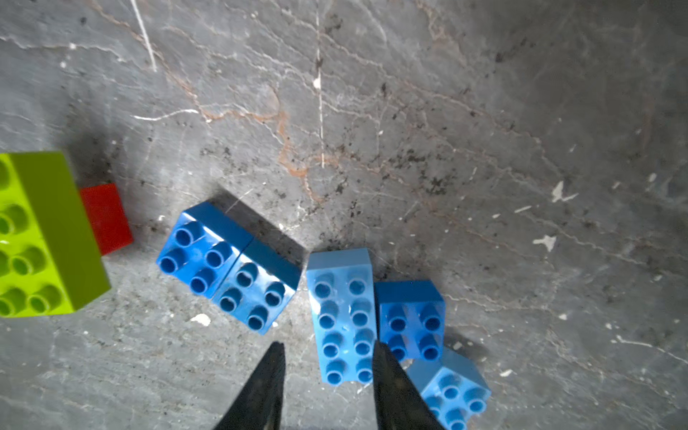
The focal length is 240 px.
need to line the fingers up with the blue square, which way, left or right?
right

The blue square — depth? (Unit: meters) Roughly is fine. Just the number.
0.12

